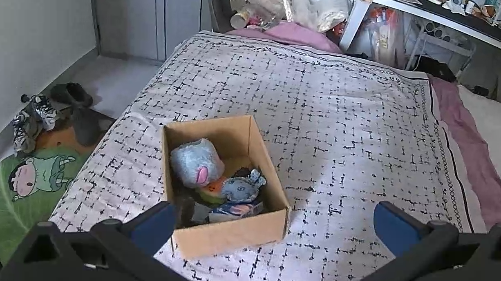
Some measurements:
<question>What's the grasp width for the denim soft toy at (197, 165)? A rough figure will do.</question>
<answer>~7 centimetres</answer>
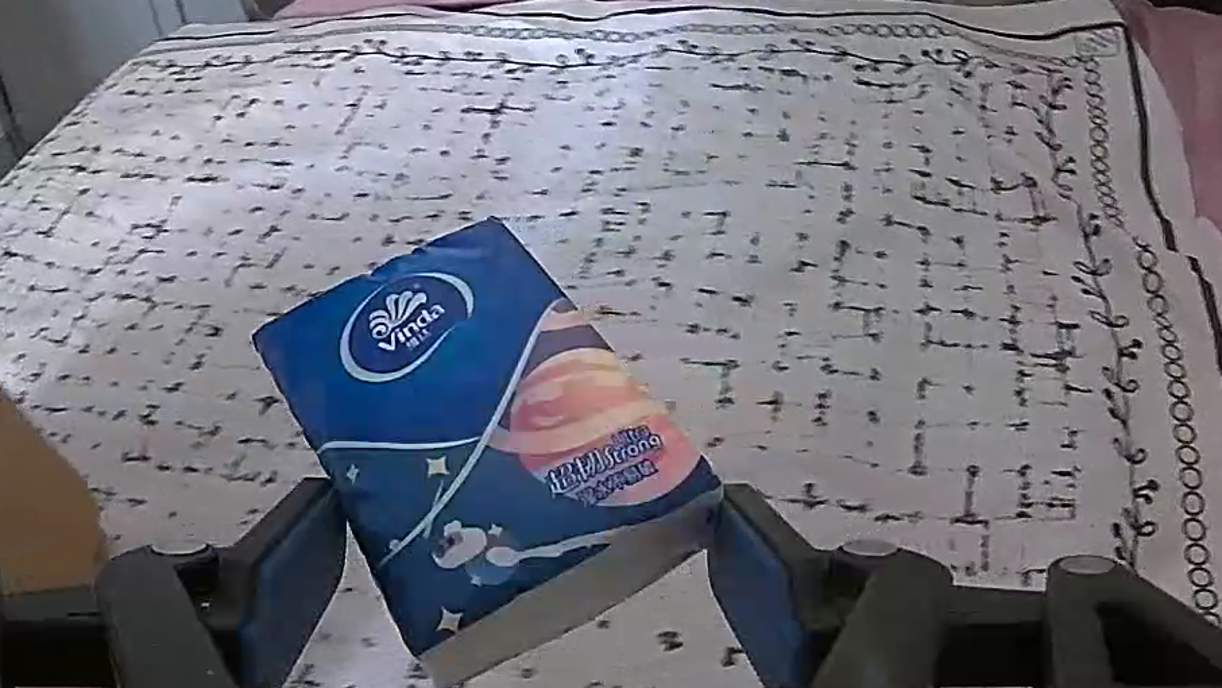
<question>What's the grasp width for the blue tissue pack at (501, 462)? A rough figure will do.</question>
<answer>~4 centimetres</answer>
